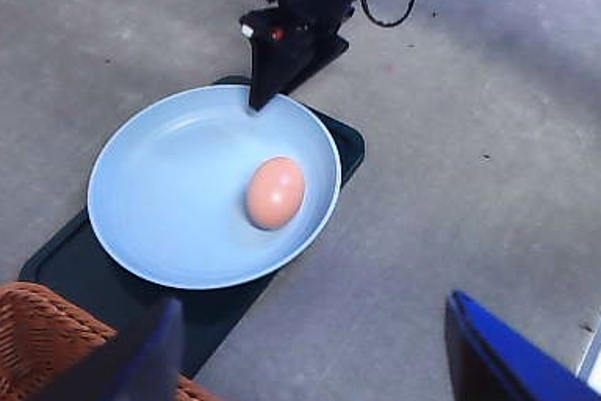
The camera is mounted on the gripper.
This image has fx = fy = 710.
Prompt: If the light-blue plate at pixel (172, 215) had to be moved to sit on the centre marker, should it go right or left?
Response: right

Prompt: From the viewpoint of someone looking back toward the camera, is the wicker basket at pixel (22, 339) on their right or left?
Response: right

